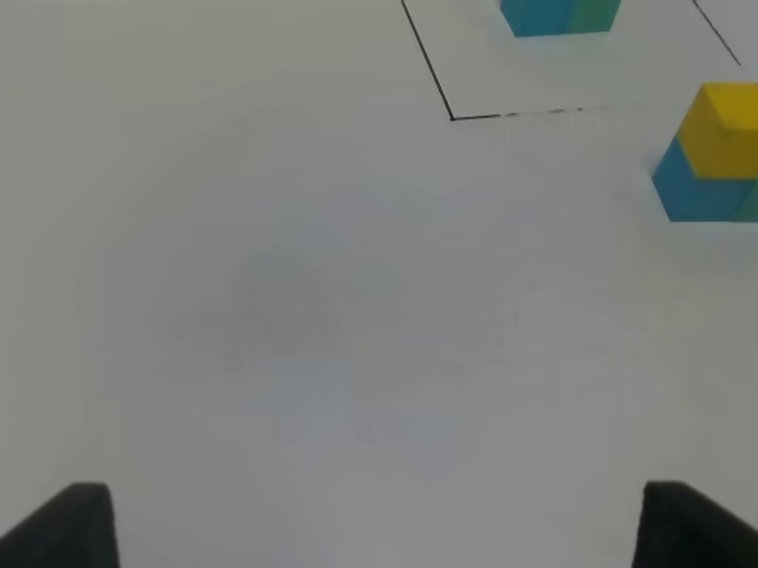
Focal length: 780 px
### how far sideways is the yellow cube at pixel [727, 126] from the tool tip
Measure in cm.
20.2 right

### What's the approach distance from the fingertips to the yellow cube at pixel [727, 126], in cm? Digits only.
34.8

